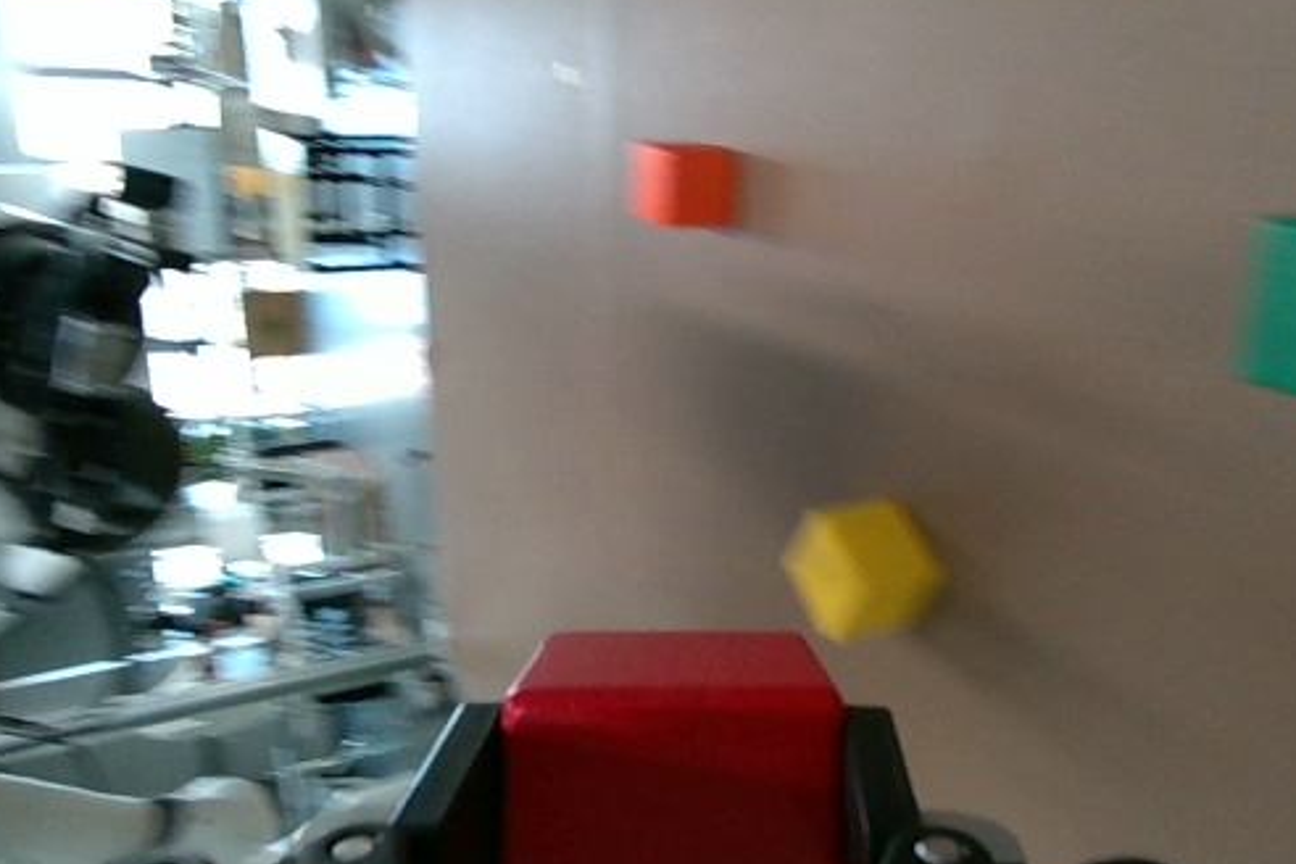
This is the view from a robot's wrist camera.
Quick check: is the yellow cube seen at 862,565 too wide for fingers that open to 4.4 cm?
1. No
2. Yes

2

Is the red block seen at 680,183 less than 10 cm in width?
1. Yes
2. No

1

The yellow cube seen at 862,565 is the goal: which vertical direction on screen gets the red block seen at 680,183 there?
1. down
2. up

1

